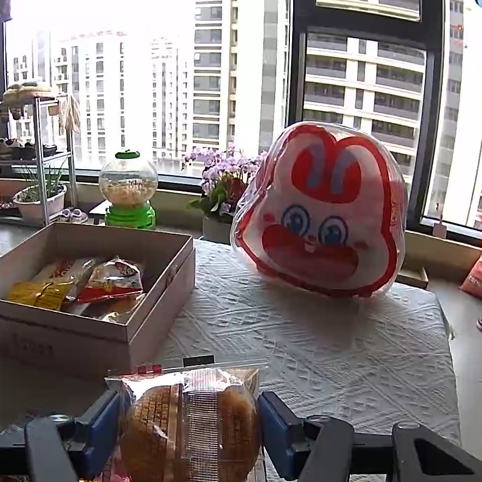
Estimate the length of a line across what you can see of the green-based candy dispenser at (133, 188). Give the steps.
Physical size: about 8.3 cm
Opposite edges: (99, 187), (155, 190)
Size in the image = sqrt((155 - 99)^2 + (190 - 187)^2) = 56 px
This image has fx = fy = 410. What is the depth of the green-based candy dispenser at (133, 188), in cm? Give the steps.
Depth = focal length * physical size / size in the image = 410 * 8.3 / 56 = 60.8 cm
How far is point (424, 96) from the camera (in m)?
1.54
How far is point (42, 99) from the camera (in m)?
1.95
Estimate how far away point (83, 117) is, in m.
2.34
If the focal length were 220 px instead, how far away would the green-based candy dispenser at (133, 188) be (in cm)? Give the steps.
Depth = focal length * physical size / size in the image = 220 * 8.3 / 56 = 32.6 cm
